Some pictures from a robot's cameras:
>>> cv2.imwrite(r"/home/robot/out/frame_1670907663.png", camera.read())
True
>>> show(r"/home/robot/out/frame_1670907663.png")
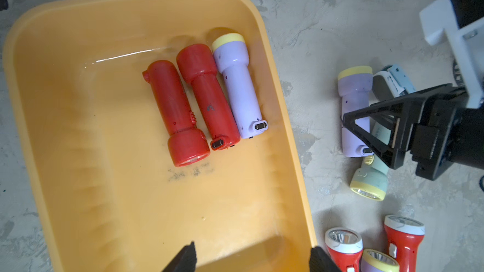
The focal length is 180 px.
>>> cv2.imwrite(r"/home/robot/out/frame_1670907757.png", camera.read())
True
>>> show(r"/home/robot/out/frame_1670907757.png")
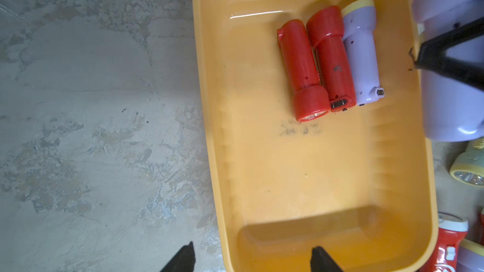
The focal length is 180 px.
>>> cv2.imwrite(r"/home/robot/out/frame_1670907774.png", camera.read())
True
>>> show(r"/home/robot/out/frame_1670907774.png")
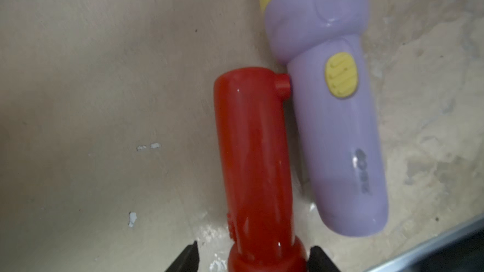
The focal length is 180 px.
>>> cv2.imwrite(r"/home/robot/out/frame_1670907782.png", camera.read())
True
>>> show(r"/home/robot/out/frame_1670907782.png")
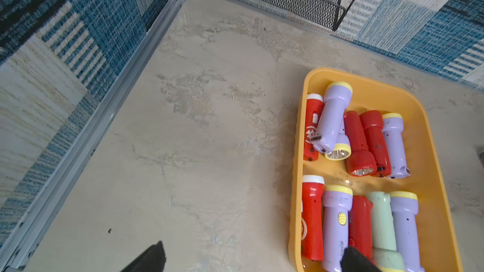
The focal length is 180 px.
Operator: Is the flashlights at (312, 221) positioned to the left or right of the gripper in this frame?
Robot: right
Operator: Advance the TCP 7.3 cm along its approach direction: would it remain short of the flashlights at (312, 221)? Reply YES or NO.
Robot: YES
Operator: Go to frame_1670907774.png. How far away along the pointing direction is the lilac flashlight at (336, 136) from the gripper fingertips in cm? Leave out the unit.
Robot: 1.6
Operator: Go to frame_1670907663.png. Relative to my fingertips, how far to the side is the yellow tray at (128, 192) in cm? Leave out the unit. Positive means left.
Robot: +16.3
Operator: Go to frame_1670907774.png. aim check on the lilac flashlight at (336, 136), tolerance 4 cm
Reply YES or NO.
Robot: NO
